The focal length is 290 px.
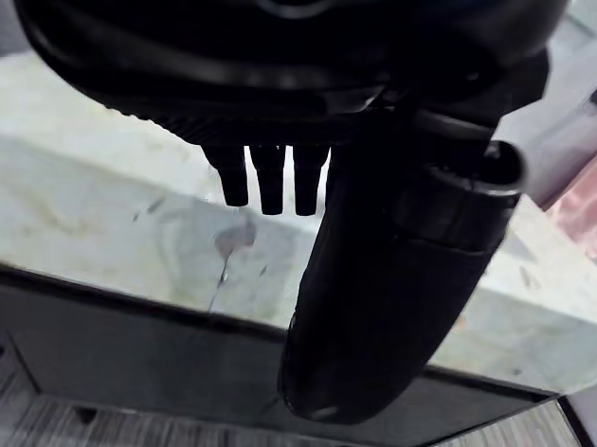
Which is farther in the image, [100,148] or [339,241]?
[100,148]

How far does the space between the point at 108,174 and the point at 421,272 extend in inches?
9.42

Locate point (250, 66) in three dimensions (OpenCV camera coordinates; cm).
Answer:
(-0.8, -2.5, 4.8)

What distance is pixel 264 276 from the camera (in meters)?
0.28

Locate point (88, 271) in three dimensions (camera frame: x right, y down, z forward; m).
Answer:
(-0.199, 0.046, 0.288)

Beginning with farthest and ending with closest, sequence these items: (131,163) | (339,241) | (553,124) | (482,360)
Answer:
(553,124)
(482,360)
(131,163)
(339,241)

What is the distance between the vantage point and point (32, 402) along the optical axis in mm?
720

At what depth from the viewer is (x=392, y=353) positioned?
0.06 meters

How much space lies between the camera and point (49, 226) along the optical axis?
0.833 feet

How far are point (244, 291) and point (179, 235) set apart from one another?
86 millimetres

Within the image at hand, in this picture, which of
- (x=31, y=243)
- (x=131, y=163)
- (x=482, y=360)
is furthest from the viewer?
(x=482, y=360)

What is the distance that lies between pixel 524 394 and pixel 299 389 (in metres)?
0.53

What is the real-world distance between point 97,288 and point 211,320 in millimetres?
117

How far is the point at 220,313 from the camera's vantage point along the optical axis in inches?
12.73

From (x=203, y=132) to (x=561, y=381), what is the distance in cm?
55.9

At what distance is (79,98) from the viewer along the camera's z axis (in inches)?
10.70

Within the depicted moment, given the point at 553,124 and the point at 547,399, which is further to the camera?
the point at 553,124

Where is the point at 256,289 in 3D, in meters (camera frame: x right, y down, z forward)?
(-0.042, 0.067, 0.294)

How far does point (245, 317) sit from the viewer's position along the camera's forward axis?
0.33 meters

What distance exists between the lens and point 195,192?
0.23 m

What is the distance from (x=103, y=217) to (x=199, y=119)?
0.23 meters

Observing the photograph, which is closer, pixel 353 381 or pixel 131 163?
pixel 353 381

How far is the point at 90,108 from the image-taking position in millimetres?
267
